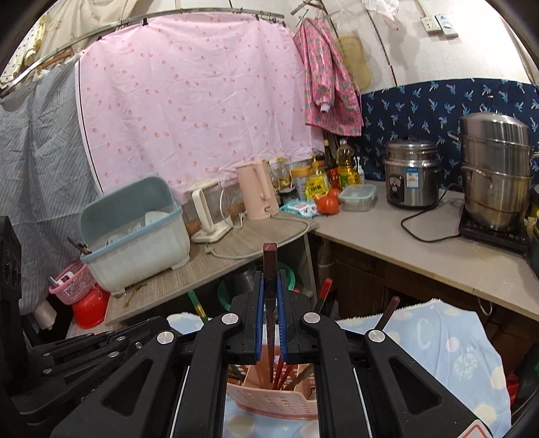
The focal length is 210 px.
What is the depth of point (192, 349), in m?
0.064
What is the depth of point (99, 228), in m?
0.613
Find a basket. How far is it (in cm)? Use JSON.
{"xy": [289, 405], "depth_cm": 18.9}
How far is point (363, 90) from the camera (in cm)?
92.4
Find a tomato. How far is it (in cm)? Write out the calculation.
Position in the image: (328, 206)
Opposite edges: (317, 205), (339, 205)
Apparent size = 339 - 317 = 22 px
Physical size ~ 9.1 cm
Depth = focal length * physical size / apparent size = 210 * 9.1 / 22 = 86.9 cm
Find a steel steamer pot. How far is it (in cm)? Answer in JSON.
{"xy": [412, 163], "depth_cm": 60.4}
